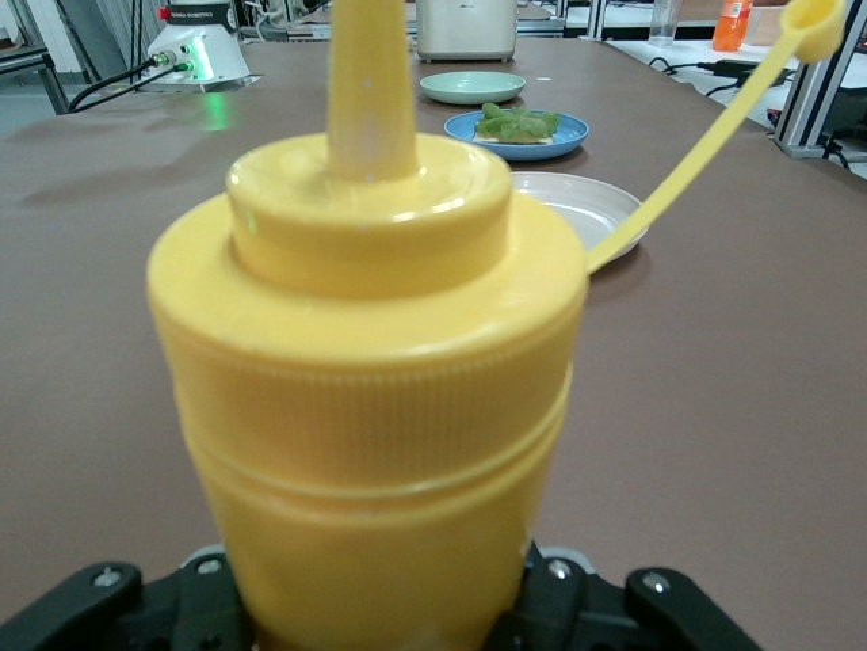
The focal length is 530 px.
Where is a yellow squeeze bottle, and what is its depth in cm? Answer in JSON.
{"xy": [366, 308], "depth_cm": 6.2}
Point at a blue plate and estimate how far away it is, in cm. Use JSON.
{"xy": [573, 129], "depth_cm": 73.1}
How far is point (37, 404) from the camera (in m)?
0.314
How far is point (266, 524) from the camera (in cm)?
7.2
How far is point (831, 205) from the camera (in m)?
0.543
